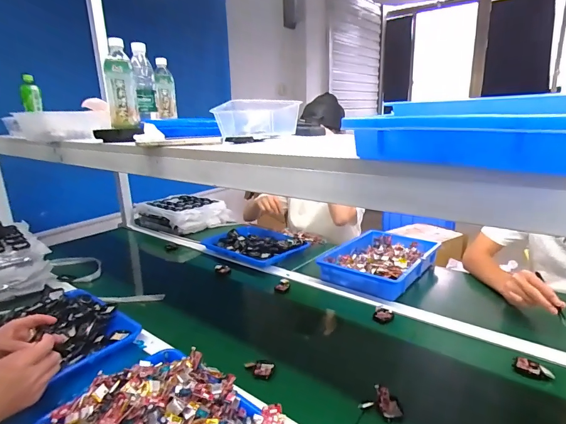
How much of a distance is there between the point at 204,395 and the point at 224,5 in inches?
87.50

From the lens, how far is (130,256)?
5.040ft

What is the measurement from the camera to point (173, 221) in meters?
1.341

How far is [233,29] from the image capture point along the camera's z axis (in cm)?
224.4

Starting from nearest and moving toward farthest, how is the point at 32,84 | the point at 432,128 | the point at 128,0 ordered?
the point at 432,128, the point at 32,84, the point at 128,0

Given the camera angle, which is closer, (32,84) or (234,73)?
(32,84)

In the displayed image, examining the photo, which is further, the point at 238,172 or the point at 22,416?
the point at 22,416

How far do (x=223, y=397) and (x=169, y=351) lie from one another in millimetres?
207

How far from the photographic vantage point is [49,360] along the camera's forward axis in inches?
21.87

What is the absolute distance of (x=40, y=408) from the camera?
58.8 centimetres

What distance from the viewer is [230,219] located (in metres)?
1.519

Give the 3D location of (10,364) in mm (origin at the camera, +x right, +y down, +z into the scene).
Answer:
(-402, 224, 525)

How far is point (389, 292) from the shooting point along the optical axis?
2.852 feet

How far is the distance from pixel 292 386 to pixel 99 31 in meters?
1.311

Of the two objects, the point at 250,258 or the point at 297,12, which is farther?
the point at 297,12

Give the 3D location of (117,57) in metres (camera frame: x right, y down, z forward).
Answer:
(-0.354, -0.331, 0.762)

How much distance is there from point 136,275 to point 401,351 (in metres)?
1.233

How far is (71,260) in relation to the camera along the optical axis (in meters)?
1.127

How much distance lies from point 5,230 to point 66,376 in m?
0.596

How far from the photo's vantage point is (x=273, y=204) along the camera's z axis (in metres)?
1.197

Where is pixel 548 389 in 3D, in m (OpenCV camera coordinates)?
(0.456, 0.306, 0.613)

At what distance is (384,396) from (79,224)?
1.893 m

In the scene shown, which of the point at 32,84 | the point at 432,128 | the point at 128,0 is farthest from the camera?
the point at 128,0
